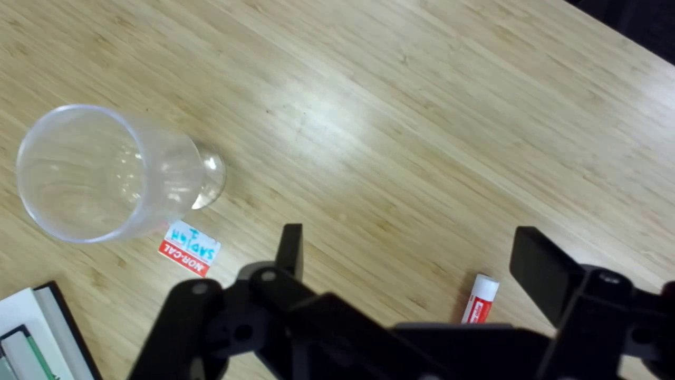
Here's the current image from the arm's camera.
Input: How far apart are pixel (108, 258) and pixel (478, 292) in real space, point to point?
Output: Approx. 13.3 inches.
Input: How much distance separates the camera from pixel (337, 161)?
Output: Approx. 13.4 inches.
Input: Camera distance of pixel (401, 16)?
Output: Approx. 13.0 inches.
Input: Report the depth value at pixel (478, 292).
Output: Approx. 12.5 inches.
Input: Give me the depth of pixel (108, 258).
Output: Approx. 14.5 inches.
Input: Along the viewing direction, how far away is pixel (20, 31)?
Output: Approx. 14.1 inches.
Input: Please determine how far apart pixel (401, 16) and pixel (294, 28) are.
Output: Approx. 3.6 inches.
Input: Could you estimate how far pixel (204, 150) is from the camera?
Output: Approx. 13.5 inches.
